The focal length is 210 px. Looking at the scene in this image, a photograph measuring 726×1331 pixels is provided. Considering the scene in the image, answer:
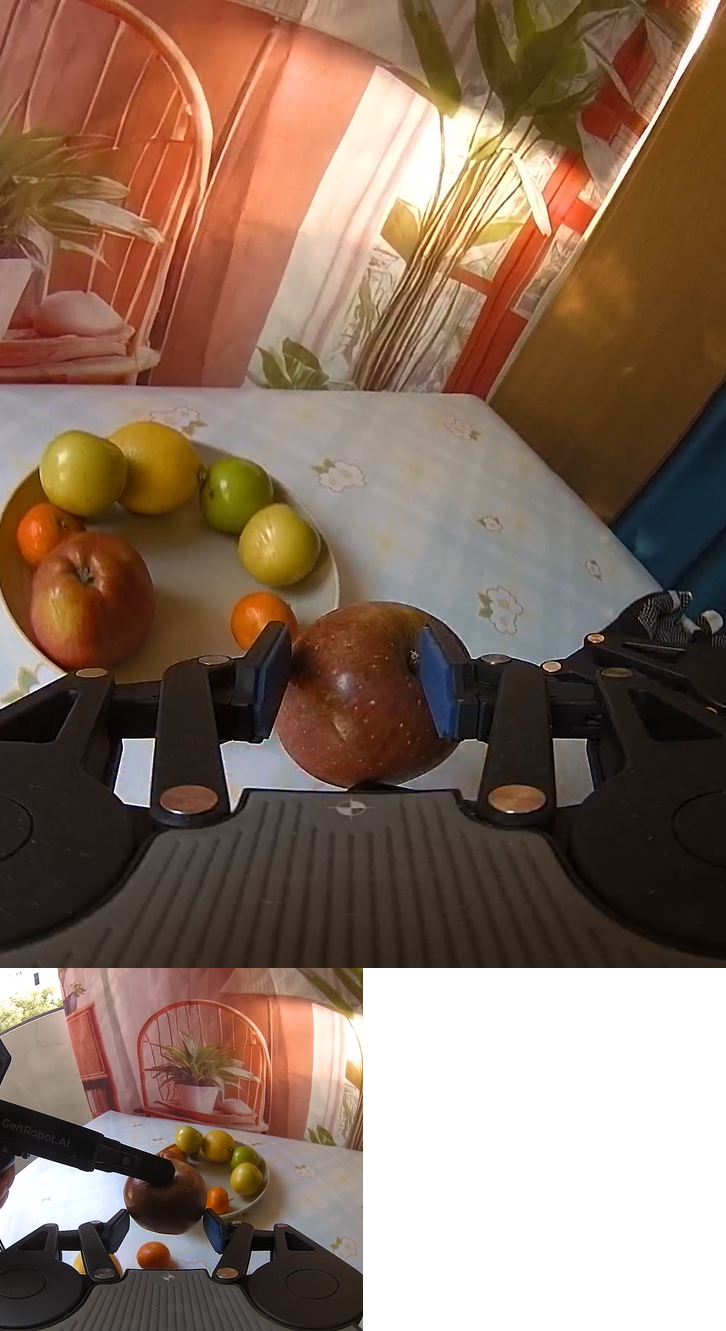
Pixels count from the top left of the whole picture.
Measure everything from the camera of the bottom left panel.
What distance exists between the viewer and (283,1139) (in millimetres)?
424

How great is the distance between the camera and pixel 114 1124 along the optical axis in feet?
1.885

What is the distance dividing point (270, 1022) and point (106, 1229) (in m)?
0.519

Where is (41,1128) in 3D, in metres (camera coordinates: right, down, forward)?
(-0.059, -0.010, 0.074)

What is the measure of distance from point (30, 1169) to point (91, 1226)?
0.483 meters

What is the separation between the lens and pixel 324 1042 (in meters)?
0.357

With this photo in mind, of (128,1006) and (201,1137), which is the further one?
(128,1006)

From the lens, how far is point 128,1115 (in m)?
0.628

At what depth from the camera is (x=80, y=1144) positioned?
0.281 feet

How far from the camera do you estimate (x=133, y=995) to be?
48.7cm

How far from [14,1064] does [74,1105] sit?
410 millimetres

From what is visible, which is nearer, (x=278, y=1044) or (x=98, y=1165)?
(x=98, y=1165)

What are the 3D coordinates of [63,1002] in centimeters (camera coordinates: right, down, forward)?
(-44.9, -60.1, 58.1)

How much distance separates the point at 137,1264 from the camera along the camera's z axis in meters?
0.219

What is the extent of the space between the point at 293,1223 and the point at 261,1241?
204 mm

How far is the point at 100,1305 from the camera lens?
0.039 meters

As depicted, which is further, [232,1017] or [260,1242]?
[232,1017]
